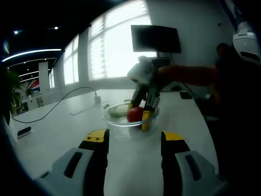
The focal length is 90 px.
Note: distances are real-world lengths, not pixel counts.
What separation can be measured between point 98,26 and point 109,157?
9.437 feet

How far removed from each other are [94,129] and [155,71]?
0.268m

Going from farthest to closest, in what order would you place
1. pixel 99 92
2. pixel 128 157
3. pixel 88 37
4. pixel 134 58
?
pixel 88 37 → pixel 134 58 → pixel 99 92 → pixel 128 157

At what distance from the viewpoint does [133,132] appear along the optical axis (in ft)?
0.792

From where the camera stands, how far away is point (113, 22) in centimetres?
152.6

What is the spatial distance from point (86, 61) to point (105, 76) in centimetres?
99.6

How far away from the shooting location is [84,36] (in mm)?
2100

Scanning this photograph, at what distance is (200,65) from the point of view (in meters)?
0.923

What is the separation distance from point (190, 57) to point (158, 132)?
4.100 ft

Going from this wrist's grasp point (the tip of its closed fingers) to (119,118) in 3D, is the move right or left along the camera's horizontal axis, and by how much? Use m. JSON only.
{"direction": "left", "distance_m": 0.053}

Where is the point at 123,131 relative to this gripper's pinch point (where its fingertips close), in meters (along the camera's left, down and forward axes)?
(0.030, 0.060, 0.124)

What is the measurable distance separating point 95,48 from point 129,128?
233.8 centimetres

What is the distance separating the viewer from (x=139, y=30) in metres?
0.828

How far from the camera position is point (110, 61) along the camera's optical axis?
5.726ft

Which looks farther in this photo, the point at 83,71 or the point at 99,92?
the point at 83,71

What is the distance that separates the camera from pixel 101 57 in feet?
6.062

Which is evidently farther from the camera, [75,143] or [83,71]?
[83,71]

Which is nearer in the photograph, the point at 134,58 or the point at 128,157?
the point at 128,157

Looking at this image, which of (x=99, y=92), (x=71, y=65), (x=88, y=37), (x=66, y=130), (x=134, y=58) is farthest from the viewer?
(x=71, y=65)

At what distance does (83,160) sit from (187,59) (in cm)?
138.2

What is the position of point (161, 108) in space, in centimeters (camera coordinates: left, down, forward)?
(-13.7, 6.3, 40.1)

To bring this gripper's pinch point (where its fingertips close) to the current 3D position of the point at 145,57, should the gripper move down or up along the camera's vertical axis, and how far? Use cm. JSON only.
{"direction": "up", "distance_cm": 15.3}

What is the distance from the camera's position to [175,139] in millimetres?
81

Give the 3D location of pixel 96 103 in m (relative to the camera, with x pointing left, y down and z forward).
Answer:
(0.253, 0.056, 0.551)

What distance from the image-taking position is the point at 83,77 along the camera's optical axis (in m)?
2.308

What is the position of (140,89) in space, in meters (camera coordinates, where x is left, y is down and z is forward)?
(-0.025, -0.018, 0.288)

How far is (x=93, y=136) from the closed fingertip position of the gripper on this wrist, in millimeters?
63
